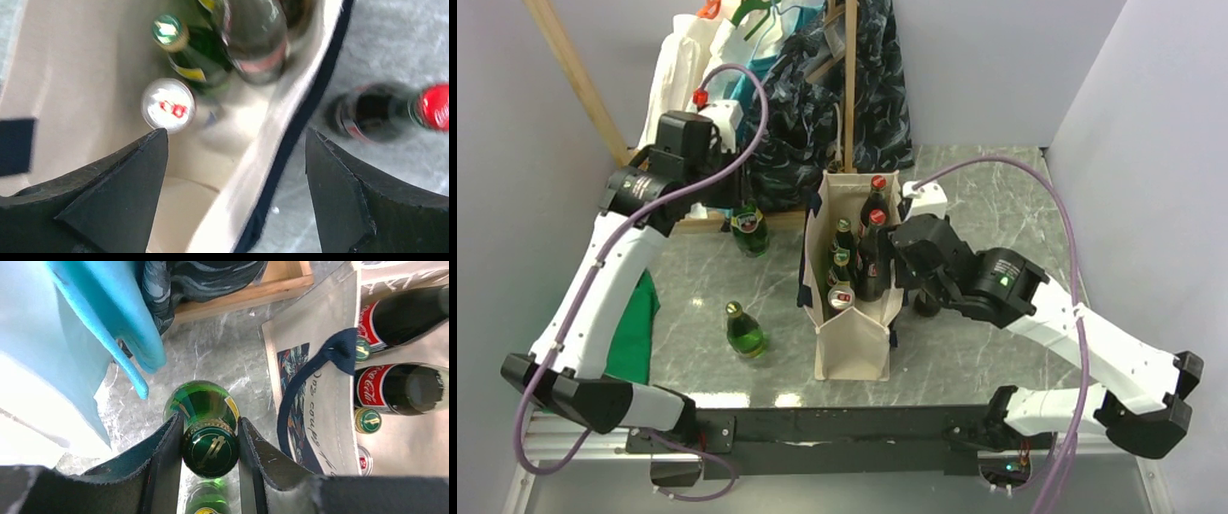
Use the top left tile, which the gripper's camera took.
The gap between the jaw tips and the silver can located at column 167, row 103 is about 164mm.
